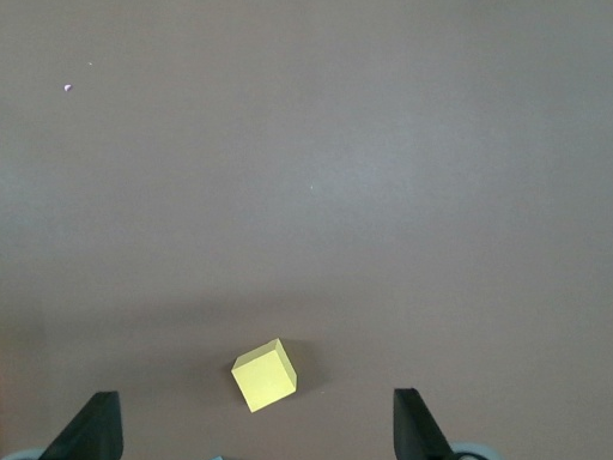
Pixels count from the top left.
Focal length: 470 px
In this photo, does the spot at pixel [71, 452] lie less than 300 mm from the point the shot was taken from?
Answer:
Yes.
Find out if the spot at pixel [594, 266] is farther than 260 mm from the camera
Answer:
Yes.
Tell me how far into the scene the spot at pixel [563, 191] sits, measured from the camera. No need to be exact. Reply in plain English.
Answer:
The spot at pixel [563, 191] sits about 635 mm away.
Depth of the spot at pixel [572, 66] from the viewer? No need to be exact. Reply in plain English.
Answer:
It's 631 mm away.
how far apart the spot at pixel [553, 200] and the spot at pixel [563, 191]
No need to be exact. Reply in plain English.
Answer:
Roughly 18 mm.
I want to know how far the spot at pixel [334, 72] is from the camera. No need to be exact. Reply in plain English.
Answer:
Looks like 632 mm.
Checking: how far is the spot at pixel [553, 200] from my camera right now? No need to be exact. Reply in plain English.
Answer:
It's 636 mm away.
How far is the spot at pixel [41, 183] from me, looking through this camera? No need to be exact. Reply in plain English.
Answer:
Depth: 635 mm.
